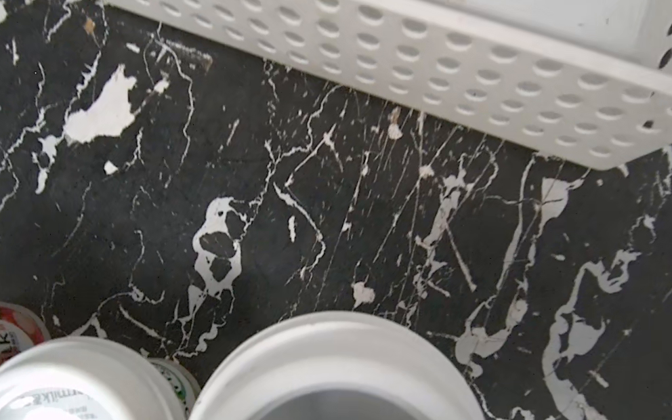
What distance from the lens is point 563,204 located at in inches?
8.47

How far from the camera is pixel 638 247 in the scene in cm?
21.1

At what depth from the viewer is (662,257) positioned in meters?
0.210

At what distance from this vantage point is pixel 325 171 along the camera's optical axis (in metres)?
0.220

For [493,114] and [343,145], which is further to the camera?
[343,145]

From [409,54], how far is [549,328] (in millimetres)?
130

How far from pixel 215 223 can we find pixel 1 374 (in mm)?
103

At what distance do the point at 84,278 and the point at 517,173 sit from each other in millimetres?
209

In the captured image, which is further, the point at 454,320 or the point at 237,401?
the point at 454,320

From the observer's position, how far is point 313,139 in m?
0.222

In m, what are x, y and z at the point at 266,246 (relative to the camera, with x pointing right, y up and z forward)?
(-0.033, -0.017, 0.214)

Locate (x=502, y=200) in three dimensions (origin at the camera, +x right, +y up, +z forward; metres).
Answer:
(0.079, 0.003, 0.216)

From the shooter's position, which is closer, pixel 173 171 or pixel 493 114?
pixel 493 114

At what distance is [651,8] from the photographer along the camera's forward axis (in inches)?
8.86

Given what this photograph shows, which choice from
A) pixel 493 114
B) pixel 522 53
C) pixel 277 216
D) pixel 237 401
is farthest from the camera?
pixel 277 216

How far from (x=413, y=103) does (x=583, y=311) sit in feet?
0.391

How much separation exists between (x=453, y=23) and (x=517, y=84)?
1.56 inches

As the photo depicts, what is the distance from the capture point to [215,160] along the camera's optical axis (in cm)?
22.1

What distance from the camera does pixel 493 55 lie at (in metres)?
0.154

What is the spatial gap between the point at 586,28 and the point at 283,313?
0.192 m

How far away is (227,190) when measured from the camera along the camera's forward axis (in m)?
0.219

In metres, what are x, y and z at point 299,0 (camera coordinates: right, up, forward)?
(-0.012, 0.064, 0.162)

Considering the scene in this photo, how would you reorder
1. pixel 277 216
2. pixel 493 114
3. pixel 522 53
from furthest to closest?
pixel 277 216 → pixel 493 114 → pixel 522 53
